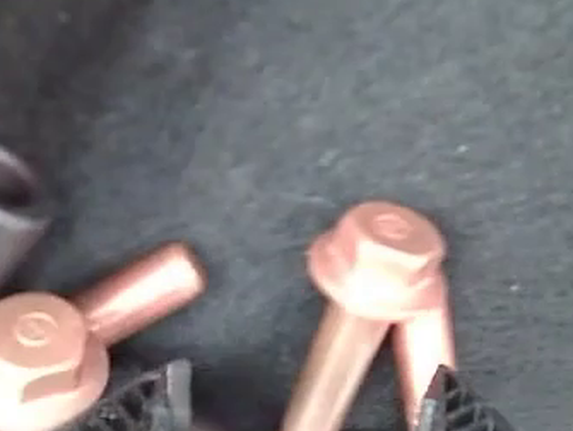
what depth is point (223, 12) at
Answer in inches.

about 4.0 in

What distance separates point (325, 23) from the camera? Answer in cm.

about 10.5 cm

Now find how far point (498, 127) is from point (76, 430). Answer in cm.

about 7.4 cm

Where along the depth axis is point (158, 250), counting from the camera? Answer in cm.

about 11.8 cm

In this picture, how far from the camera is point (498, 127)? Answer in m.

about 0.116 m

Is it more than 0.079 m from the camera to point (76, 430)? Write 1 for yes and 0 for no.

1

